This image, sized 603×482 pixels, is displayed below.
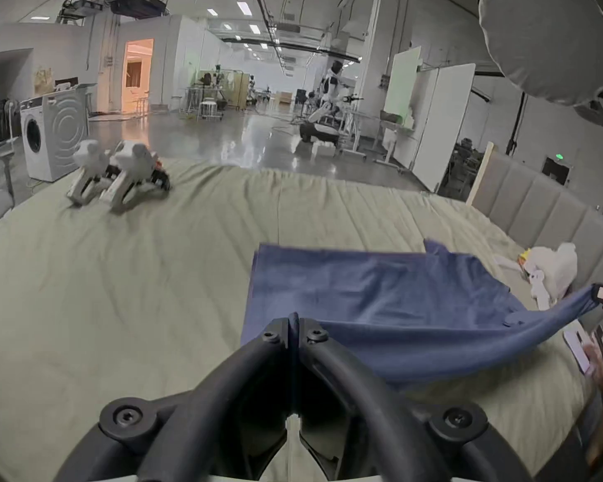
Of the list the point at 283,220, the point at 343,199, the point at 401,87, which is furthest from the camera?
the point at 401,87

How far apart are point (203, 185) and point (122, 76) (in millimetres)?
7434

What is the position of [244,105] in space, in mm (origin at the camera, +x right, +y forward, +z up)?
(-1681, 5982, 3980)

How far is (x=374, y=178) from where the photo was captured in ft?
9.395

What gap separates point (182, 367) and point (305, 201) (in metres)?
0.598

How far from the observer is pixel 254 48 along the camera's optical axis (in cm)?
540.8

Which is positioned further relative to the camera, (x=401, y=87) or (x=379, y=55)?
(x=379, y=55)

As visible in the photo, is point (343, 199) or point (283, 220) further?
point (343, 199)

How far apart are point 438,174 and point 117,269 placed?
3175 millimetres

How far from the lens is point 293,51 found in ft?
17.876

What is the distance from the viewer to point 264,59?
5.626m

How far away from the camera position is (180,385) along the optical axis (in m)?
0.237

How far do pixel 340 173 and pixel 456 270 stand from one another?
240.2 centimetres

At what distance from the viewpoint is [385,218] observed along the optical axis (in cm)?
74.7

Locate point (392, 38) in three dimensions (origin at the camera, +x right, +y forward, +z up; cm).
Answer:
(233.8, 402.6, 491.8)

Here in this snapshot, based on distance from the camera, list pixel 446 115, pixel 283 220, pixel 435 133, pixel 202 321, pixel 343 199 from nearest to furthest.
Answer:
pixel 202 321, pixel 283 220, pixel 343 199, pixel 446 115, pixel 435 133

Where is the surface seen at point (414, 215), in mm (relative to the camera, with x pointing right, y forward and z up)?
(431, 824, 91)

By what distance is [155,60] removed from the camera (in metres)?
4.386

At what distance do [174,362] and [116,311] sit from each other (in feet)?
0.448

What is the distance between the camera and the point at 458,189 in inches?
141.22

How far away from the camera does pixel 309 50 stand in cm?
540.0

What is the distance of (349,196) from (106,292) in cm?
79.5

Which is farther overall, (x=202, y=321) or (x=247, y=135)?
(x=247, y=135)
